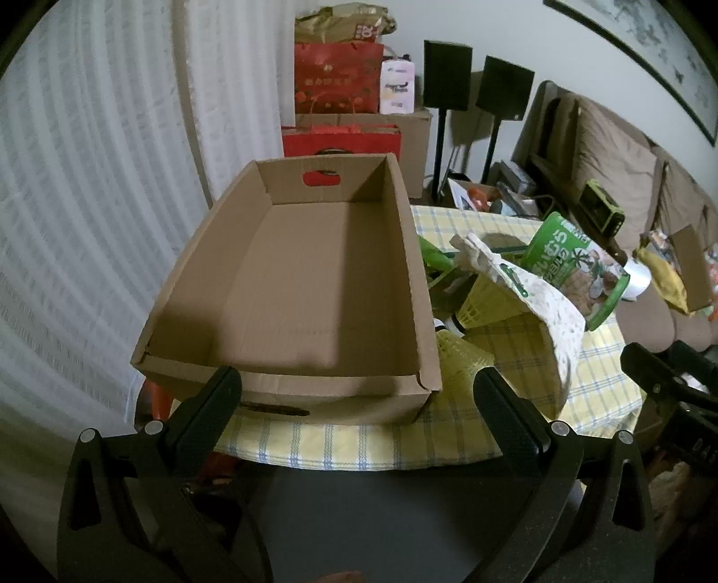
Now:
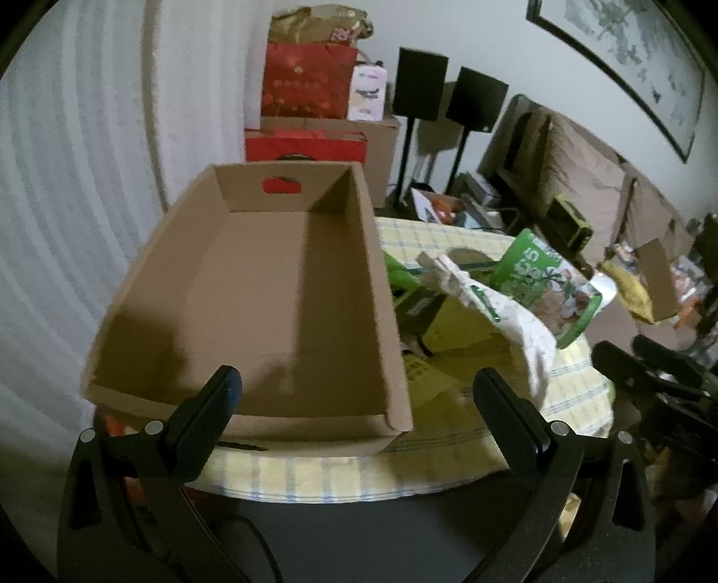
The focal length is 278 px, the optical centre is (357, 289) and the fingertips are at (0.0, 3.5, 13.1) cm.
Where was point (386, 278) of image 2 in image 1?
[420, 255]
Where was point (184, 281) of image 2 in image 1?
[231, 268]
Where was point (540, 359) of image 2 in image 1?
[569, 336]
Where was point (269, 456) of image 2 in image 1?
[309, 424]
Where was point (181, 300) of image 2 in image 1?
[227, 286]
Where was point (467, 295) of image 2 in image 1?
[495, 270]
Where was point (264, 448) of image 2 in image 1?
[306, 412]
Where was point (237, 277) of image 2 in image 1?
[281, 263]
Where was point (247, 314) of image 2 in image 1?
[291, 294]
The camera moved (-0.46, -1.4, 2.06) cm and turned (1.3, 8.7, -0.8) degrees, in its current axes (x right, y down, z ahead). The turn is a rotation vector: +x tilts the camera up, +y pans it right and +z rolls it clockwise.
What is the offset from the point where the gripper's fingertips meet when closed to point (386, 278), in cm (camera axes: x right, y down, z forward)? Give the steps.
Match in image 1: (420, 255)
Lens distortion: small
Corrected for the turn = (420, 255) rotated by (-1.3, -8.7, 0.8) degrees = (377, 263)
Disparity in y = 263 - 278 = -15 px
Pixels from centre = 263 - 289 = -26 px
Depth = (focal length * move down - pixels from centre * move ahead) / disparity = (278 * (-1.4) - (-26) * 2.06) / (-15) = (-389.2 - (-53.56)) / (-15) = -335.64 / (-15) = 22.4 cm
Right of the camera = (x - centre x) * depth / focal length = (386 - 357) * 22.4 / 278 = 2.3 cm
Down from the camera = (y - centre y) * depth / focal length = (278 - 289) * 22.4 / 278 = -0.9 cm
From the fingertips = (right, down, depth) - fingertips = (2.3, -0.9, 22.4) - (0.0, 3.5, 13.1) = (2.3, -4.4, 9.3) cm
Is that point where the fingertips would close? no
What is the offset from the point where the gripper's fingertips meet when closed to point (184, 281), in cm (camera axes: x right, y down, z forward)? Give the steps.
Match in image 1: (231, 268)
Lens distortion: too large to triangulate
Estimated depth ~ 27.9 cm
Right of the camera ~ -20.1 cm
Down from the camera ~ -1.0 cm
From the fingertips = (right, down, depth) - fingertips = (-20.1, -1.0, 27.9) - (0.0, 3.5, 13.1) = (-20.1, -4.5, 14.8) cm
Is that point where the fingertips would close? no
